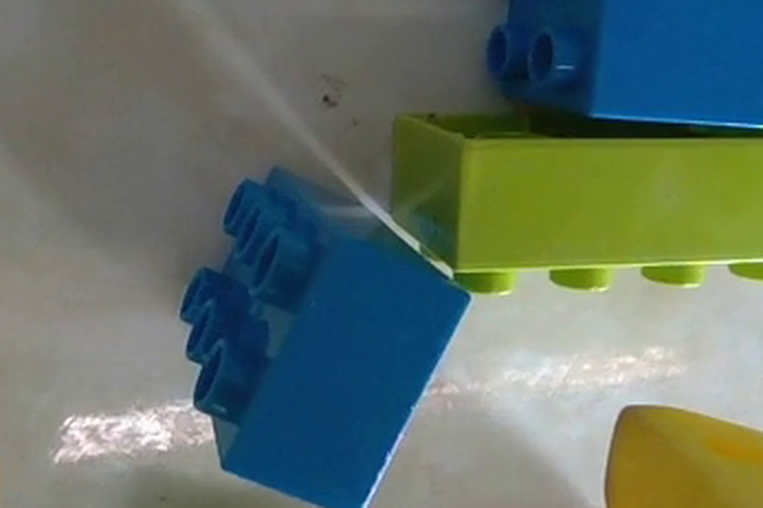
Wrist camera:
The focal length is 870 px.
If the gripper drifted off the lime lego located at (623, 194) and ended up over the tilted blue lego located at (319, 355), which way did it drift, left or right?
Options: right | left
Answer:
left
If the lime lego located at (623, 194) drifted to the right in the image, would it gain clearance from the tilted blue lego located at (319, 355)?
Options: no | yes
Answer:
yes
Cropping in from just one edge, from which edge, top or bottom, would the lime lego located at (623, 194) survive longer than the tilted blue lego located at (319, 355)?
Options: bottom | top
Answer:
bottom
